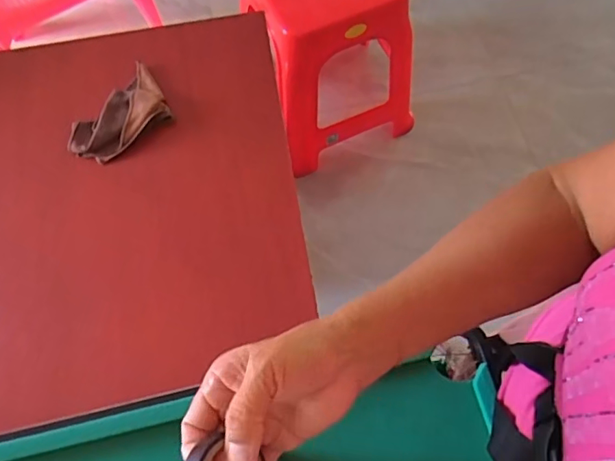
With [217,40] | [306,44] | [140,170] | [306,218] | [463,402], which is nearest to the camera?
[463,402]

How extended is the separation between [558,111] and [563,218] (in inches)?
46.73

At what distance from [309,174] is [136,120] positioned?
0.600 meters

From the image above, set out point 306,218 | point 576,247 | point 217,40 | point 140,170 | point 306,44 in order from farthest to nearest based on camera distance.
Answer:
point 306,218
point 306,44
point 217,40
point 140,170
point 576,247

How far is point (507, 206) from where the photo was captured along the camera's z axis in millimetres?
350

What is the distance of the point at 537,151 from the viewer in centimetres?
148.5

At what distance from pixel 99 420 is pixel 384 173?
1015mm

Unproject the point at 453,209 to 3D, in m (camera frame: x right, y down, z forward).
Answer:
(0.407, -0.060, 1.465)

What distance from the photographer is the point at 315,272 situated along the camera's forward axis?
1331 millimetres

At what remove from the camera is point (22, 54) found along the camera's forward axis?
0.924 metres

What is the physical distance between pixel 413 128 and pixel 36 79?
93.5cm

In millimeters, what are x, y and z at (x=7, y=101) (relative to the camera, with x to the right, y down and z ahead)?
(-516, -223, 884)

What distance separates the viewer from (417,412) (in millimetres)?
592

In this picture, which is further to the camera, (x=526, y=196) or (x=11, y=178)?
(x=11, y=178)

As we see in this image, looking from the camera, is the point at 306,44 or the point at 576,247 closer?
the point at 576,247

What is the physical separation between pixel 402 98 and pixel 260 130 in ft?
2.008

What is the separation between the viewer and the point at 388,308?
0.342m

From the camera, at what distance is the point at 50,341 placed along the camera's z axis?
0.781 m

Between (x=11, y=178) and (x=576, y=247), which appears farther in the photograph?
(x=11, y=178)

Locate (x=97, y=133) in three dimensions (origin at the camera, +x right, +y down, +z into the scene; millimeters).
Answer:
(-339, -158, 834)

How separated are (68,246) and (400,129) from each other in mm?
945

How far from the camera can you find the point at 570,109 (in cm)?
138.6

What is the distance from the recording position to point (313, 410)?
0.330 m
